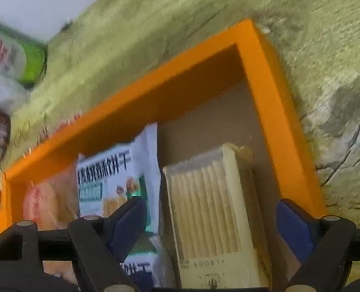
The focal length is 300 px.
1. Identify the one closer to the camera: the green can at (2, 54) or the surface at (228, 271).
surface at (228, 271)
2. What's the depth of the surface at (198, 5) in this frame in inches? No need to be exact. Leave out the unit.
12
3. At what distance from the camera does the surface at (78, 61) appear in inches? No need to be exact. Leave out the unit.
16
